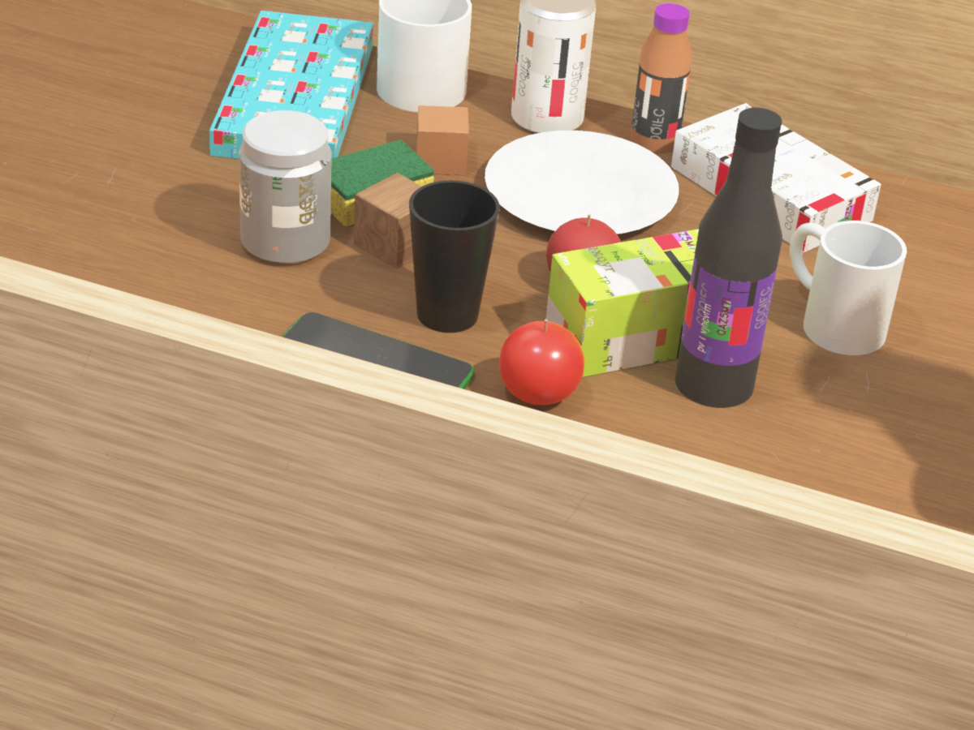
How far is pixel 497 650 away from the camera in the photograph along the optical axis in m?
0.803

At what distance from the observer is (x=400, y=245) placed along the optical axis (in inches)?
60.69

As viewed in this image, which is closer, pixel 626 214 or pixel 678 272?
pixel 678 272

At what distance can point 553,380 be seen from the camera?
1.391 m

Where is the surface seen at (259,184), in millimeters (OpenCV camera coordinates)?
(-177, -140, 1500)

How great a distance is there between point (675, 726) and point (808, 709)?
0.060 meters

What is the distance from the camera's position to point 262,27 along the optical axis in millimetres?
1802

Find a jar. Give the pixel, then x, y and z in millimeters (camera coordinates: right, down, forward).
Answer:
[285,186], at (-156, -138, 1496)

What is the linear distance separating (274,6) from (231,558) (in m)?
1.442

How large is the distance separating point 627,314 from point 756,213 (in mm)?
140

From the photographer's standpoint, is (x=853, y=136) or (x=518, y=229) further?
(x=853, y=136)

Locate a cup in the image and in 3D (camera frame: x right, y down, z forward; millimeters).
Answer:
(451,251), at (-26, -84, 1433)

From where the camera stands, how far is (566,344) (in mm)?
1398

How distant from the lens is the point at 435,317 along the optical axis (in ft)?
4.858

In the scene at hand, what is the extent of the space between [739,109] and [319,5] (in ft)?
2.067

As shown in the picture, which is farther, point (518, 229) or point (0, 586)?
point (518, 229)

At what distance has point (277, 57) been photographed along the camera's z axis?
5.775 ft

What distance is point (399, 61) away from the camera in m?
1.725

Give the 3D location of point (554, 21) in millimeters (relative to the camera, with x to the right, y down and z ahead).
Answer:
(58, -296, 1658)
